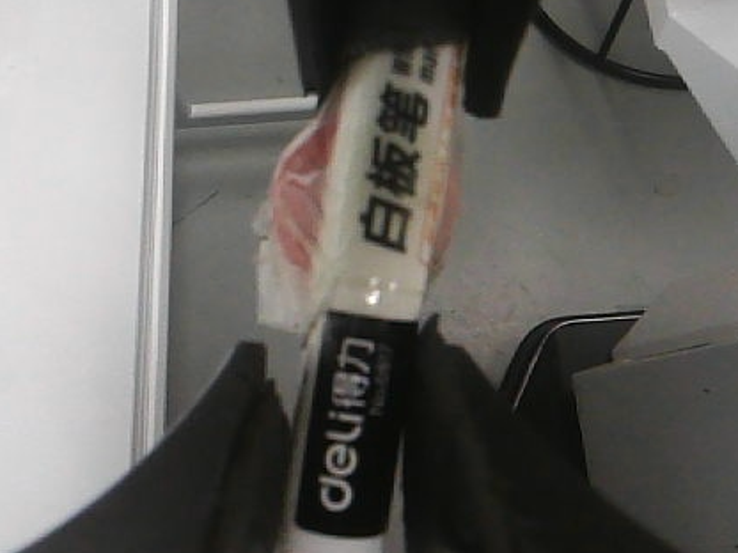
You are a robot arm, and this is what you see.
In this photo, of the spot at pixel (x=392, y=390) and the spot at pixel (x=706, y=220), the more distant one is the spot at pixel (x=706, y=220).
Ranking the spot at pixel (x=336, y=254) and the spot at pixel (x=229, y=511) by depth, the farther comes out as the spot at pixel (x=336, y=254).
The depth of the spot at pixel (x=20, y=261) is 35.3 centimeters.
